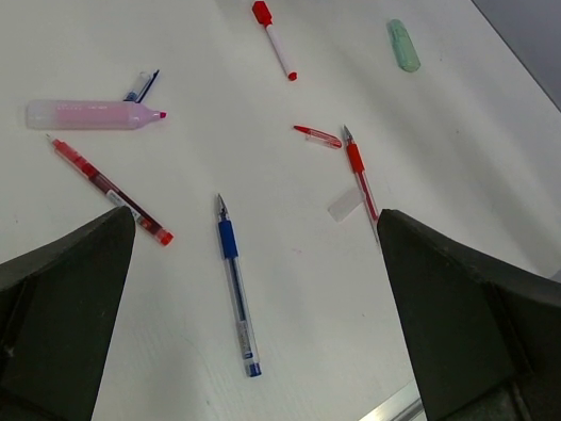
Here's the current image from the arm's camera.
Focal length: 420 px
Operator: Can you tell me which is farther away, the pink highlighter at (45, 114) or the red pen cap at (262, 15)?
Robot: The red pen cap is the farther one.
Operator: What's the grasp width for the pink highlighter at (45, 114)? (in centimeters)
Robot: My estimate is 2 centimeters.
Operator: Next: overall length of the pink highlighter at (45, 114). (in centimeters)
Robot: About 10 centimeters, I think.
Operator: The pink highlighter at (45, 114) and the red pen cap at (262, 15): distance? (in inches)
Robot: That's roughly 10 inches.
